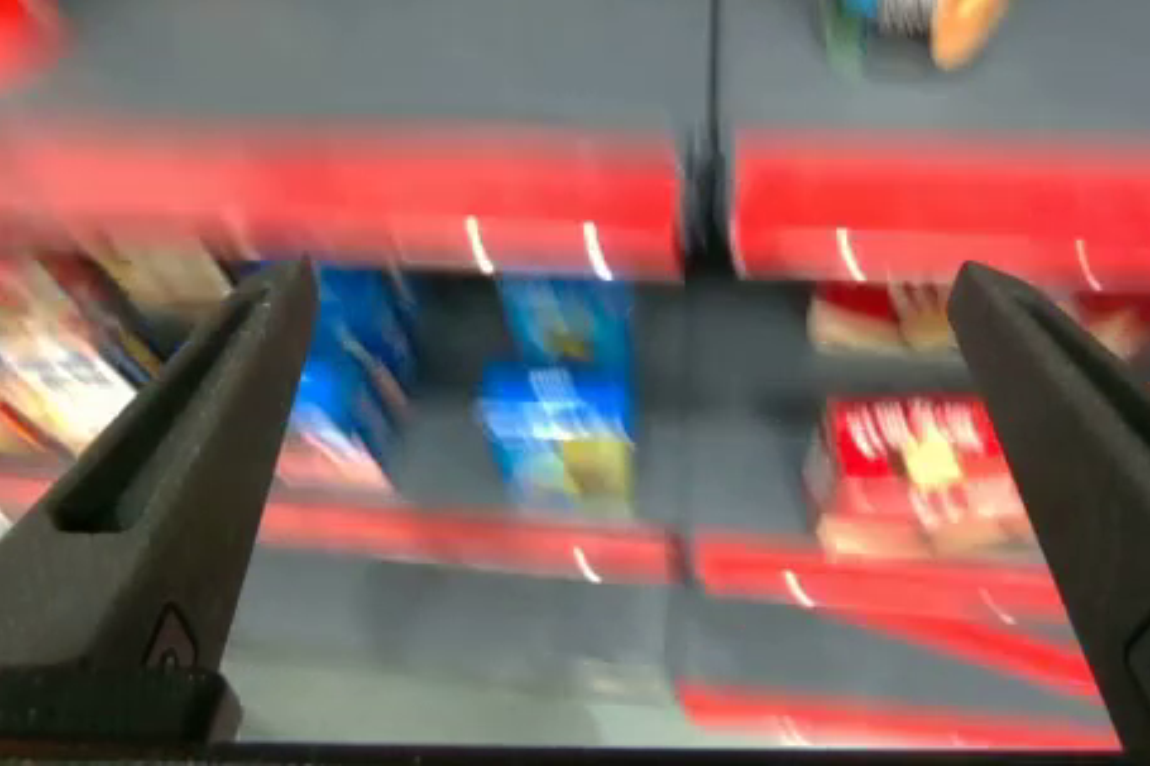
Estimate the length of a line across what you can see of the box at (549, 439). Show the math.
Real size ≈ 10.0 cm
Edges: (489, 436), (630, 444)
Apparent size = √((630 − 489)² + (444 − 436)²) = 141 px
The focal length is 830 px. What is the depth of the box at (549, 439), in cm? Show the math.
Distance from the camera = focal length × real size / apparent size = 830 × 10.0 / 141 = 58.9 cm
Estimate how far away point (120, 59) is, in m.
0.351
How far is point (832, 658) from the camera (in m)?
0.973
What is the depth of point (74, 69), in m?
0.349
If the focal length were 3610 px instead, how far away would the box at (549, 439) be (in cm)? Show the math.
Distance from the camera = focal length × real size / apparent size = 3610 × 10.0 / 141 = 256.0 cm
